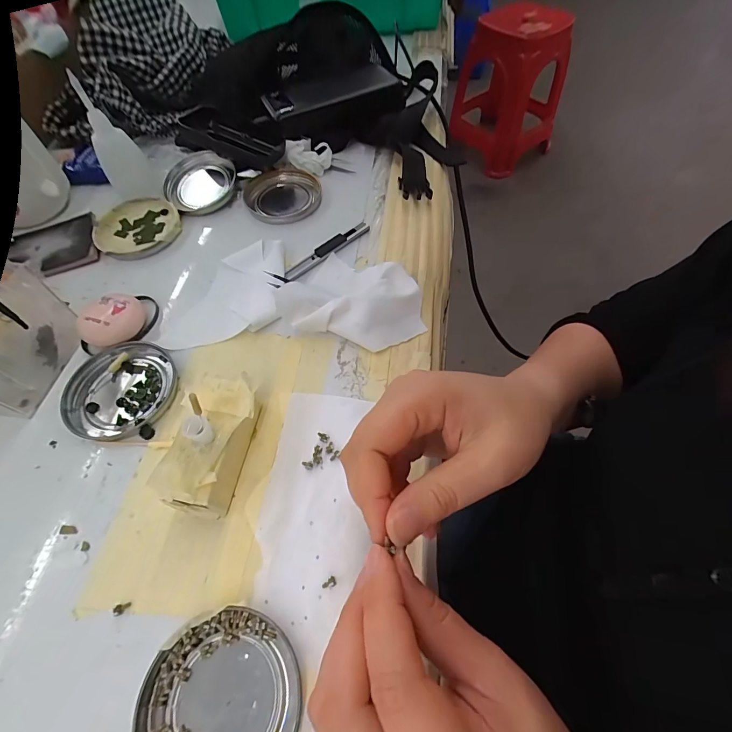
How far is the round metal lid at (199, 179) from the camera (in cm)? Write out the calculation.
Endpoints: (163, 183), (235, 183)
Physical span ≈ 7.5 cm
Apparent span = 235 - 163 = 72 px
Focal length ≈ 370 px
Distance from the camera = focal length × physical span / apparent span = 370 × 7.5 / 72 = 38.5 cm
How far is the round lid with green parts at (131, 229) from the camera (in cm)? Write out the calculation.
Endpoints: (92, 241), (180, 215)
Physical span ≈ 9.1 cm
Apparent span = √((180 - 92)² + (241 - 215)²) = 92 px
Distance from the camera = focal length × physical span / apparent span = 370 × 9.1 / 92 = 36.6 cm
